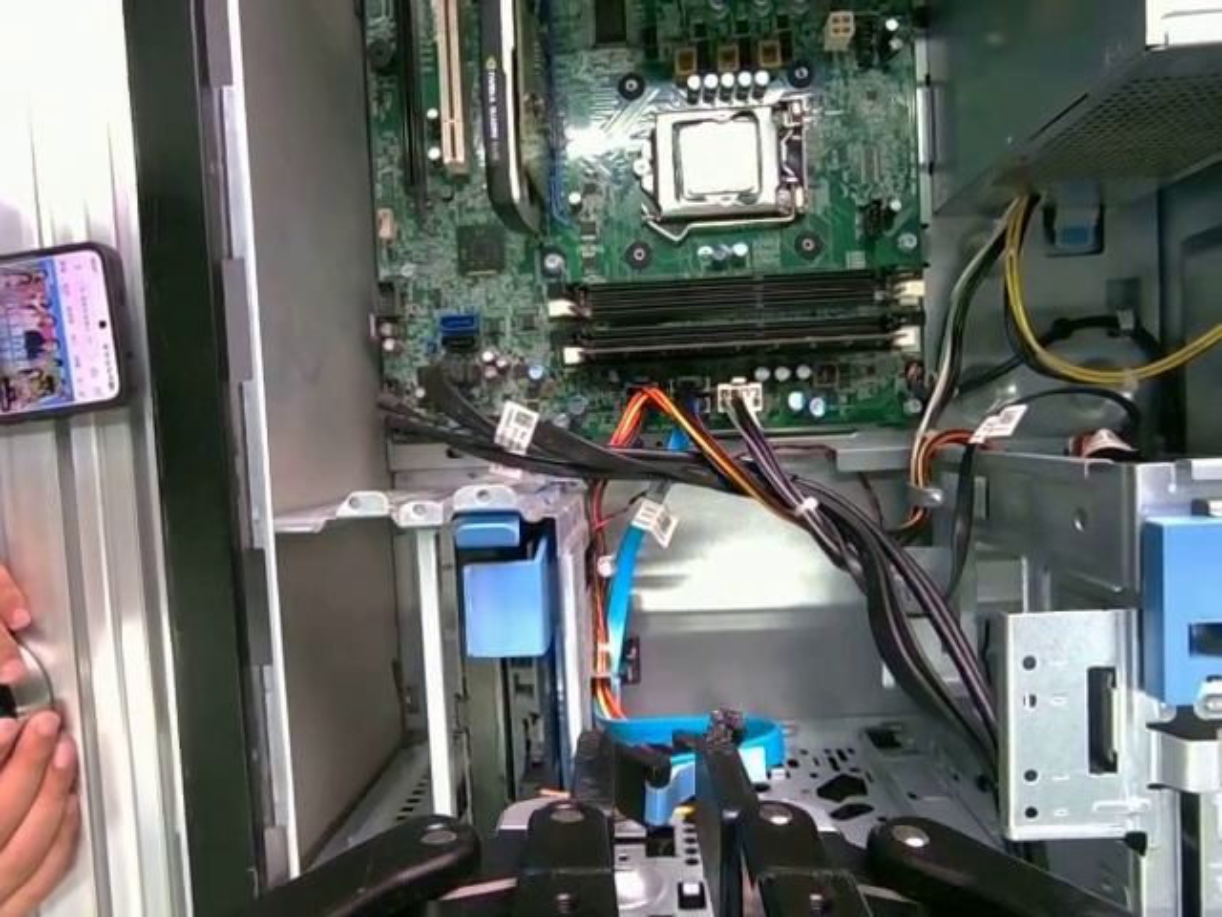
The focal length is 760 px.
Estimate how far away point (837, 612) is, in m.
0.361
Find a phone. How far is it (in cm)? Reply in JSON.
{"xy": [58, 331], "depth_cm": 36.2}
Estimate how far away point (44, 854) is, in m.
0.366
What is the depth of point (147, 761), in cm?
38.5
